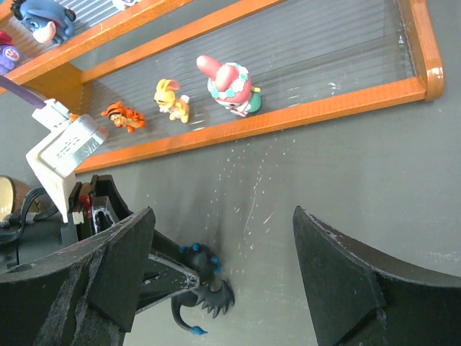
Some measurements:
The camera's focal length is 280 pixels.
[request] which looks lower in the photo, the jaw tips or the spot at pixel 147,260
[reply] the spot at pixel 147,260
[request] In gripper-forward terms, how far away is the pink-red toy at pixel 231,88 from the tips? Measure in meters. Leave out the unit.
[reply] 0.152
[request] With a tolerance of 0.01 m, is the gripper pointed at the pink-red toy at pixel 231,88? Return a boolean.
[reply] false
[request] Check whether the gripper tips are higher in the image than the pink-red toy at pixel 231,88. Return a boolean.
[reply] false
